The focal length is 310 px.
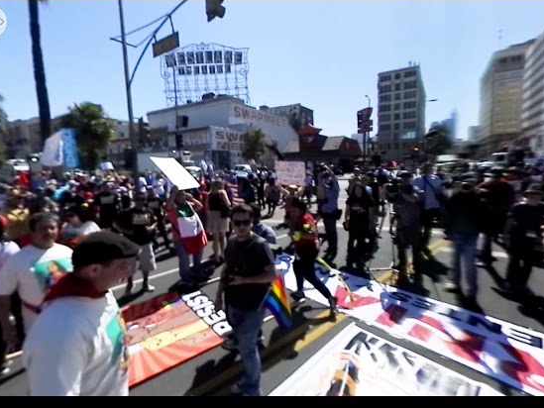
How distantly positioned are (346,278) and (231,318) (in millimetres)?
3479

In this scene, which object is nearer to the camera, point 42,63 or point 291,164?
point 291,164

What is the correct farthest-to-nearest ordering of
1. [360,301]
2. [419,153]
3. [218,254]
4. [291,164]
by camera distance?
[419,153]
[291,164]
[218,254]
[360,301]

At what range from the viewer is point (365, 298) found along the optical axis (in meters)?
5.04

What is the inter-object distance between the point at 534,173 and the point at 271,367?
1620cm

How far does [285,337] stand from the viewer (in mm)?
4086

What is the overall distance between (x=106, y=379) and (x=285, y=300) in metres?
2.36

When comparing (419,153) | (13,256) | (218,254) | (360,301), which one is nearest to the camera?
(13,256)

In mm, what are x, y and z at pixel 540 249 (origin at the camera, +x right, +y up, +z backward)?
(4360, -728, -4809)

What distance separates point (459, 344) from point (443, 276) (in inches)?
95.4

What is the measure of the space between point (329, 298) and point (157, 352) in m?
2.36

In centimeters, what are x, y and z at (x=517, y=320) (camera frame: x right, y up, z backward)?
(338, -159, -410)

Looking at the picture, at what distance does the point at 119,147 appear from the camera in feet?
182

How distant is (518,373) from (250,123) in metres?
53.5

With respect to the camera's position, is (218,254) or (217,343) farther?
(218,254)

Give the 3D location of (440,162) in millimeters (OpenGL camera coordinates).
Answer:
(18602, 4551, -33018)

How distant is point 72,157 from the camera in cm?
1026

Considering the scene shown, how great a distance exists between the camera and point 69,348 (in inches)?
54.6

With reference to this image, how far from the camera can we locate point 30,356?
4.45 ft

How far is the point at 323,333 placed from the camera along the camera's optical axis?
4.11 meters

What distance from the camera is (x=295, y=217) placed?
4.86m

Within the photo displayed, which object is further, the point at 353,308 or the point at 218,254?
the point at 218,254

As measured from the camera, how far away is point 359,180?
24.1 ft
